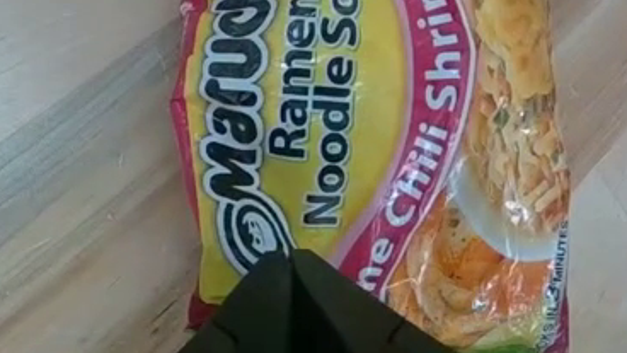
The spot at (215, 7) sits 13 cm from the camera.
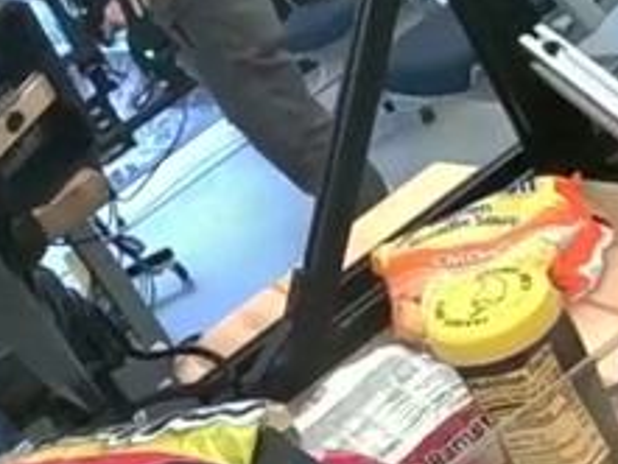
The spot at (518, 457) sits 37 cm from the camera.
